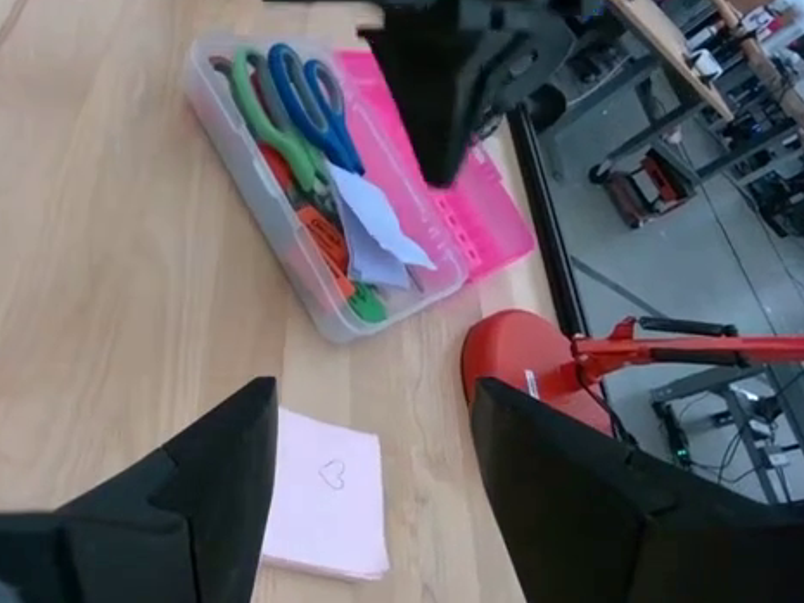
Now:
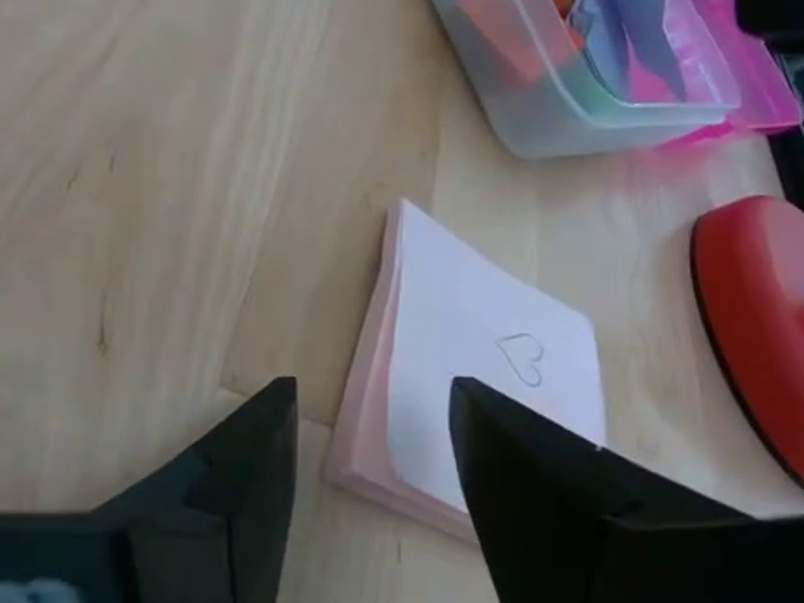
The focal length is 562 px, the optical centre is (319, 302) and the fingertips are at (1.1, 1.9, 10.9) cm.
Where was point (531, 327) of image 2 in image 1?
[338, 454]
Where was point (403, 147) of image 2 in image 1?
[264, 362]
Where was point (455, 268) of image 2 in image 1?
[295, 433]
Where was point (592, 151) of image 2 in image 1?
[378, 331]
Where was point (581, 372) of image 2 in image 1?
[369, 471]
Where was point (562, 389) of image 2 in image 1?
[356, 485]
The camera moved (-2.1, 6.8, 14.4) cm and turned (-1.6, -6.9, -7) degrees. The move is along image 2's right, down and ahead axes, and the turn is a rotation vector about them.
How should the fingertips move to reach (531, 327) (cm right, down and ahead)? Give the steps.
Match in image 1: (338, 454)
Lens distortion: small
With the camera's turn undone = (338, 454) rotated by (1.6, 6.9, 7) degrees = (388, 444)
Shift in x = 388 - 531 = -143 px
Pixels from centre = 388 - 319 = 69 px
Depth = (focal length * move right - pixels from centre * move ahead) / shift = (562 * (-2.1) - 69 * 14.4) / (-143) = (-1180.2 - 993.6) / (-143) = -2173.8 / (-143) = 15.2 cm
Right of the camera = (x - centre x) * depth / focal length = (531 - 319) * 15.2 / 562 = 5.7 cm
Down from the camera = (y - centre y) * depth / focal length = (327 - 302) * 15.2 / 562 = 0.7 cm
Offset = (right, down, depth) - fingertips = (5.7, 0.7, 15.2) - (1.1, 1.9, 10.9) = (4.6, -1.2, 4.3) cm
Is that point where the fingertips would close? no
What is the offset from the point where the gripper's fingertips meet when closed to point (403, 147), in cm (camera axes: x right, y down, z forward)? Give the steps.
Match in image 1: (264, 362)
Lens distortion: small
With the camera's turn undone = (264, 362) rotated by (1.6, 6.9, 7) degrees = (326, 343)
Shift in y = 343 - 147 = 196 px
Pixels from centre = 343 - 302 = 41 px
Depth = (focal length * move down - pixels from centre * move ahead) / shift = (562 * 6.8 - 41 * 14.4) / 196 = (3821.6 - 590.4) / 196 = 3231.2 / 196 = 16.5 cm
Right of the camera = (x - centre x) * depth / focal length = (403 - 319) * 16.5 / 562 = 2.5 cm
Down from the camera = (y - centre y) * depth / focal length = (147 - 302) * 16.5 / 562 = -4.6 cm
Offset = (right, down, depth) - fingertips = (2.5, -4.6, 16.5) - (1.1, 1.9, 10.9) = (1.4, -6.5, 5.6) cm
Is that point where the fingertips would close? no
